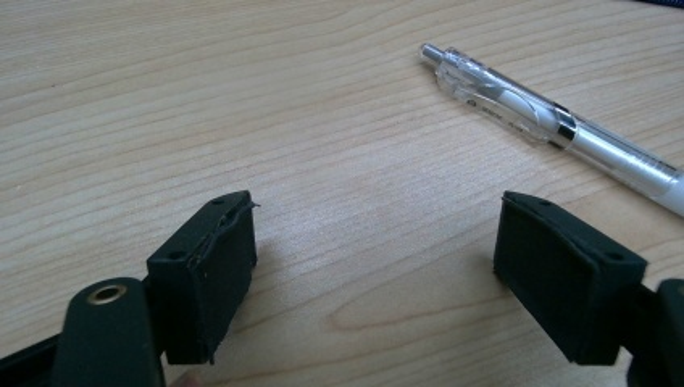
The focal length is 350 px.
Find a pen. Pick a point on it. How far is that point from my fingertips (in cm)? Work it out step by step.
Where the fingertips would meet: pixel (373, 213), depth ≈ 11.2 cm
Pen: pixel (555, 124), depth ≈ 12.0 cm
Ahead = object depth - fingertip depth = 12.0 - 11.2 = 0.8 cm
Right of the fingertips ≈ 6.4 cm
Down from the fingertips ≈ -3.0 cm
Total distance = √(ahead² + right² + down²) = √(0.8² + 6.4² + (-3.0)²) = 7.1 cm
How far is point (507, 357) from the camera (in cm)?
9.2
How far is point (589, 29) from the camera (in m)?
0.158
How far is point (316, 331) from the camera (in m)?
0.095
